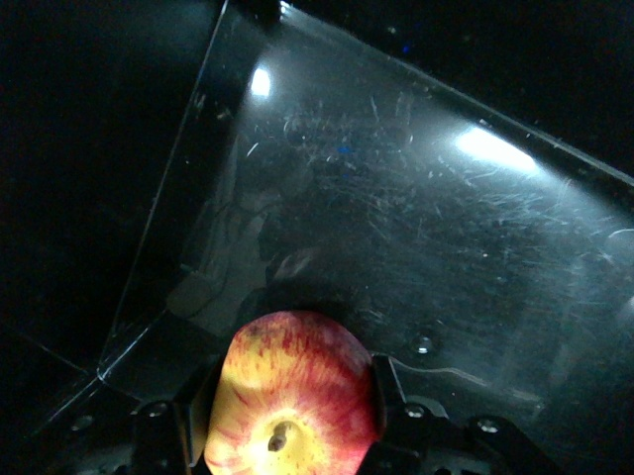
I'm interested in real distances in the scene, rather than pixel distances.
### What's the length of the vector from pixel column 102, row 123 to pixel column 468, row 377? No need to be exact.
Around 20 cm

### how far away is pixel column 479, row 160 from pixel column 161, row 252
No need to be exact.
Around 16 cm

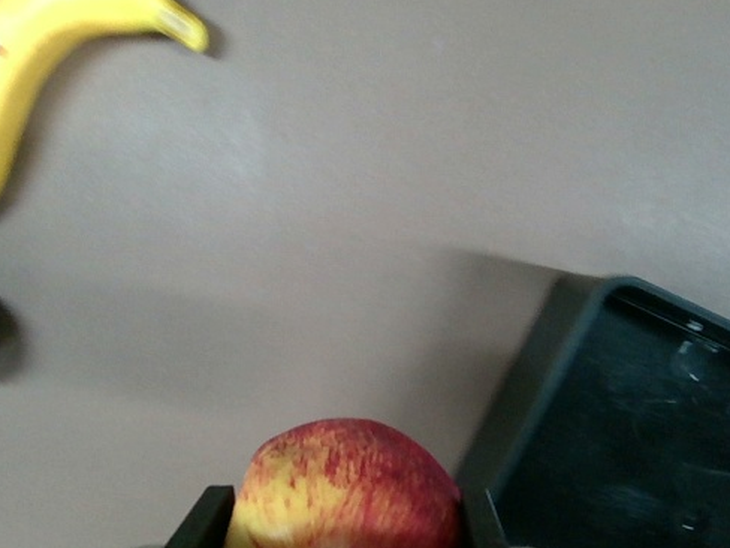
### What's the length of the vector from pixel column 83, row 282 to pixel column 0, row 137? No need to be exact.
Around 9 cm

### how far away is pixel column 401, row 6 from pixel column 415, row 292
No need to be exact.
Around 16 cm

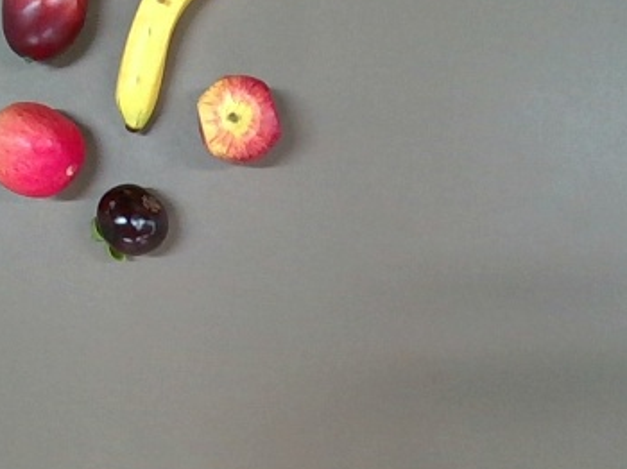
### What's the length of the vector from pixel column 384, row 450 to pixel column 540, row 353? No need to be exact.
Around 17 cm

### how far away is pixel column 626, row 88 from pixel column 506, row 317
No need to be exact.
Around 22 cm

